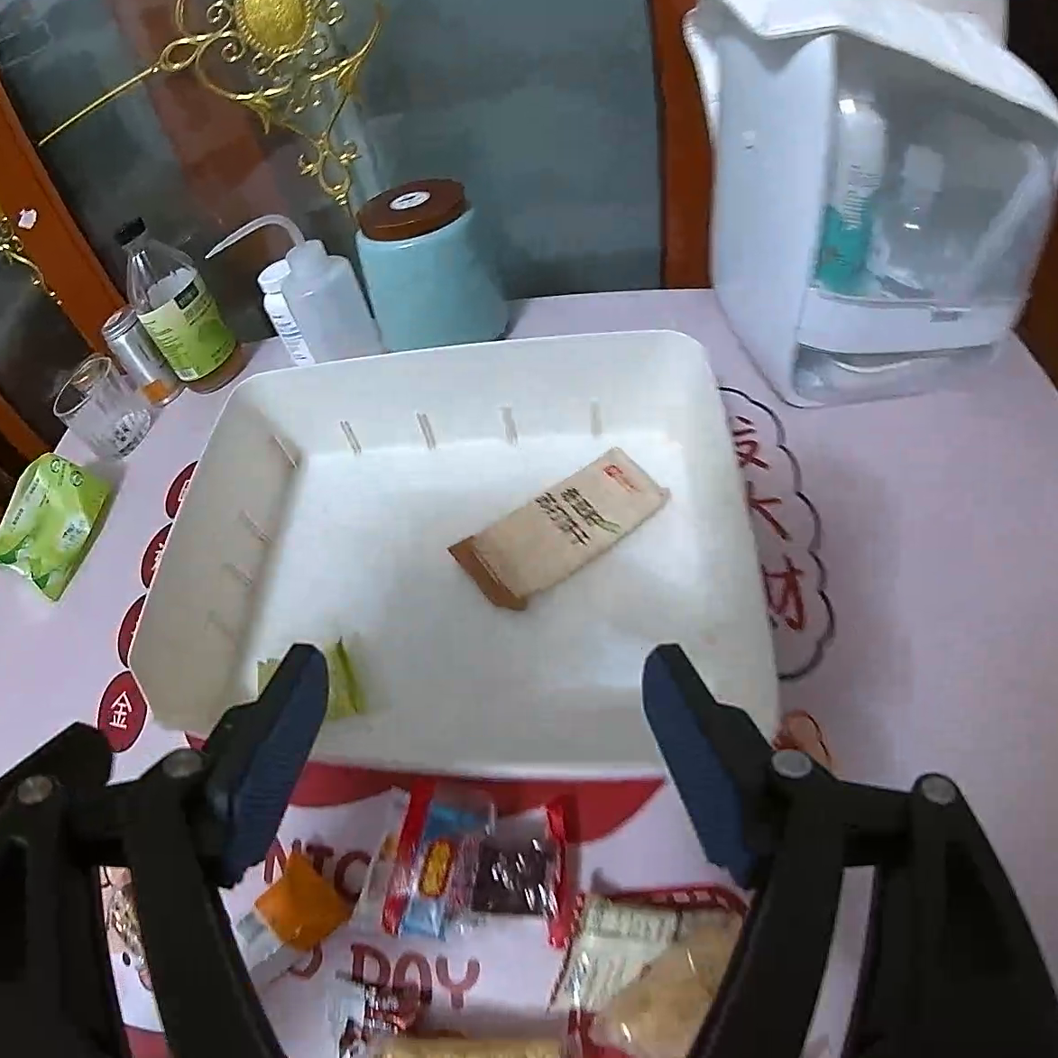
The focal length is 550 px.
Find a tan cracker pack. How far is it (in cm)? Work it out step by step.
Location: (559, 526)
Edges: (476, 585), (646, 472)
Size in the image = √((646 − 476)² + (585 − 472)²) = 204 px
True size ≈ 12.9 cm
Distance from the camera = focal length × true size / size in the image = 550 × 12.9 / 204 = 34.8 cm
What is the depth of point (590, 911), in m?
0.205
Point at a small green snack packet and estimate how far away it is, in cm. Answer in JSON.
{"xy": [346, 678], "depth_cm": 30.6}
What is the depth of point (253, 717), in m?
0.083
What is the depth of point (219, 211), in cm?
45.2
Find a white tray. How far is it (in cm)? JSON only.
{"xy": [185, 571], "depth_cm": 29.6}
